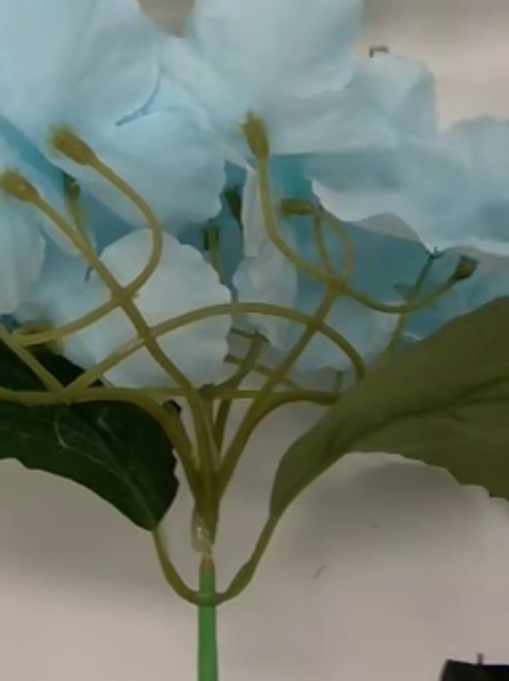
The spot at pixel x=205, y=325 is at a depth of 16 cm.
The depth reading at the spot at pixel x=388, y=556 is 21 cm.
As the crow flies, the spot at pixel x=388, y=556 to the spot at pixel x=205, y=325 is 9 cm.
